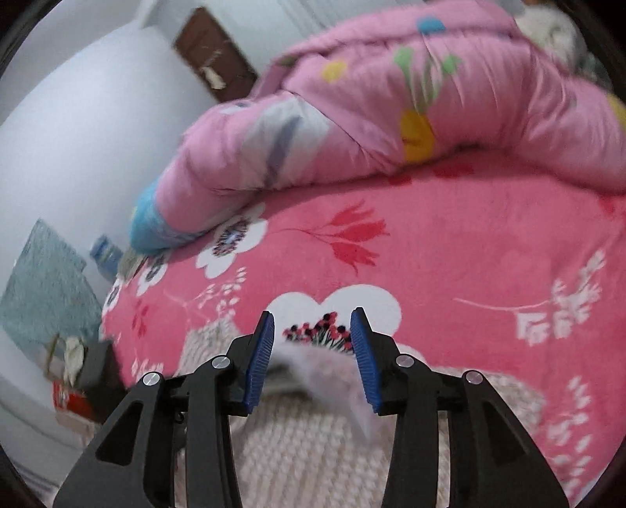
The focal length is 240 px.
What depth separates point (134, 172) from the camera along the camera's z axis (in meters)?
1.793

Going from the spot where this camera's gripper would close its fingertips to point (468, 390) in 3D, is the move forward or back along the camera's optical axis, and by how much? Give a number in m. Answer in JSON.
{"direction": "back", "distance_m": 0.071}

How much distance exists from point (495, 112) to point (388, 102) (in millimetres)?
171

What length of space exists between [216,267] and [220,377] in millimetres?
505

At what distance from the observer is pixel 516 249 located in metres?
0.216

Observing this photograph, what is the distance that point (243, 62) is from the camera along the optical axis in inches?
71.18

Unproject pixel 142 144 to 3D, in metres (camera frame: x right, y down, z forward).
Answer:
(-1.718, -1.157, 1.816)

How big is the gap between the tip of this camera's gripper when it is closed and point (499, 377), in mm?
185

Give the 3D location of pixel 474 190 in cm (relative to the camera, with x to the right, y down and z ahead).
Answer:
(25.2, -10.5, 30.2)

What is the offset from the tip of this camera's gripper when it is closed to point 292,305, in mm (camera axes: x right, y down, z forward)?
(-28, 32, 219)

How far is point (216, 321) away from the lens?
1.262 feet

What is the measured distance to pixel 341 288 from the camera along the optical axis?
1.064ft

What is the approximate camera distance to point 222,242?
605mm

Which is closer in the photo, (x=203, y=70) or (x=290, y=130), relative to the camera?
(x=290, y=130)

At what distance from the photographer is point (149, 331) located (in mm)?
520

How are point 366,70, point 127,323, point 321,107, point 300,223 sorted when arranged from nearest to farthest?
1. point 366,70
2. point 321,107
3. point 300,223
4. point 127,323

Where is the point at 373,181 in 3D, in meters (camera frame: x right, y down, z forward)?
(0.118, -0.145, 0.429)

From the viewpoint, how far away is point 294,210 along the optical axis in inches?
19.82

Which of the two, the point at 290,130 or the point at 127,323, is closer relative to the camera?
the point at 290,130

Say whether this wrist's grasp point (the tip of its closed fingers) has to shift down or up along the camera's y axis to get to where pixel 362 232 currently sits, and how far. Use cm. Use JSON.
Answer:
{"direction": "up", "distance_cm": 7.7}

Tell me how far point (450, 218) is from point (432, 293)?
0.122 m

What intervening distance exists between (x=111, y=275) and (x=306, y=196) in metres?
2.125

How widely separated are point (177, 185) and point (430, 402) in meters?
0.654

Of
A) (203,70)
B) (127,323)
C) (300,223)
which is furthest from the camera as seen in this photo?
(203,70)

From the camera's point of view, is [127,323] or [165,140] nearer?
[127,323]

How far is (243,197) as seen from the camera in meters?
0.633

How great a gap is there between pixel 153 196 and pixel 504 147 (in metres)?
0.867
